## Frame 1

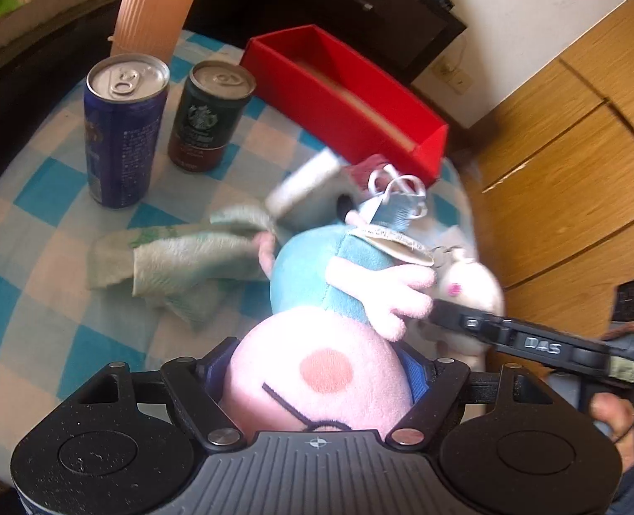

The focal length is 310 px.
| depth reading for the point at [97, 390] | 6.9 centimeters. |
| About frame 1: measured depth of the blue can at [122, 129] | 14.3 centimeters. |
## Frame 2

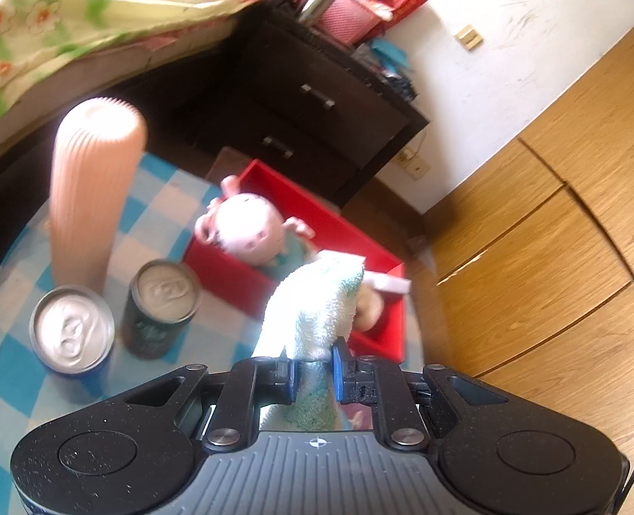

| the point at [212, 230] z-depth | 29.1 centimeters. |
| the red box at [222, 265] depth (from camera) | 30.1 centimeters. |
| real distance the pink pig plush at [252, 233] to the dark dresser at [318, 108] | 60.4 centimeters. |
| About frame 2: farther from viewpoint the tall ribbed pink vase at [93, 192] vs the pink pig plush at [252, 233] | The pink pig plush. |
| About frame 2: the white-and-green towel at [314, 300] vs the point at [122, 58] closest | The white-and-green towel at [314, 300]. |
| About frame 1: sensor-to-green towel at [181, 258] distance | 17.8 centimeters. |
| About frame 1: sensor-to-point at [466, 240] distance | 43.6 centimeters. |
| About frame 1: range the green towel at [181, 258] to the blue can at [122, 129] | 8.7 centimeters. |
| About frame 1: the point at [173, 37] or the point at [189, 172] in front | The point at [173, 37]. |
